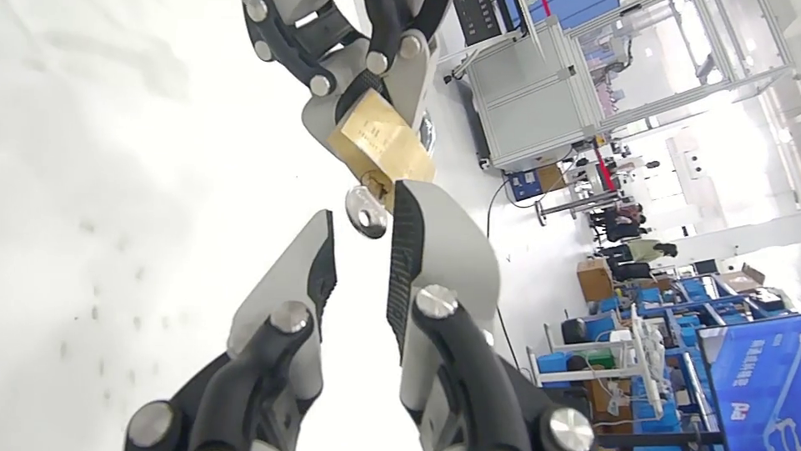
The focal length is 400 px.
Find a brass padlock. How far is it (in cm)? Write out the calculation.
Pixel: (372, 139)
Edge pixels: (357, 178), (409, 126)
Apparent span = √((409 − 357)² + (178 − 126)²) = 74 px
Physical span ≈ 2.8 cm
Distance = focal length × physical span ÷ apparent span = 400 × 2.8 ÷ 74 = 15.1 cm
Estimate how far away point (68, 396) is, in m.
0.198
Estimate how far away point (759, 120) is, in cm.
528.7
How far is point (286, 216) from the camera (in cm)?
35.8
